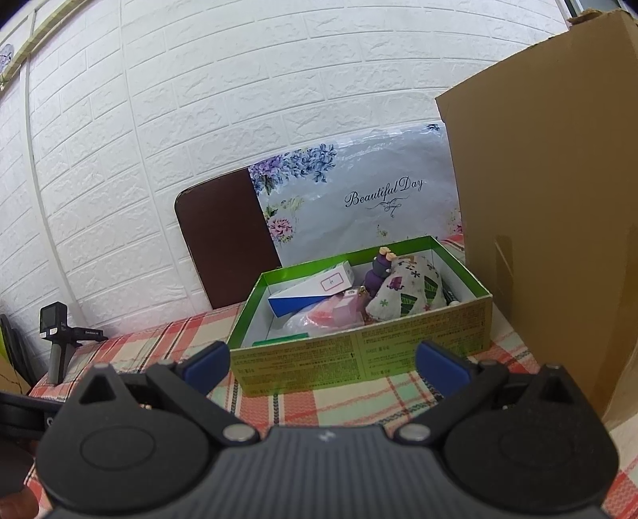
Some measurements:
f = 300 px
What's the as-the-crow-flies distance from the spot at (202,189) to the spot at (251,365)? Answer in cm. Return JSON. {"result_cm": 37.8}
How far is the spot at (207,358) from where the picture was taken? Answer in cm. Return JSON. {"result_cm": 11.0}
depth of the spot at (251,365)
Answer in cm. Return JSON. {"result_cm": 28.4}
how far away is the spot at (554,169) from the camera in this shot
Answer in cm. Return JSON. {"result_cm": 15.2}
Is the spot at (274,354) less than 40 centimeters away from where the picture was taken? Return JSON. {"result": true}
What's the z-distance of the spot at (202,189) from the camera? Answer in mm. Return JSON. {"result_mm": 513}
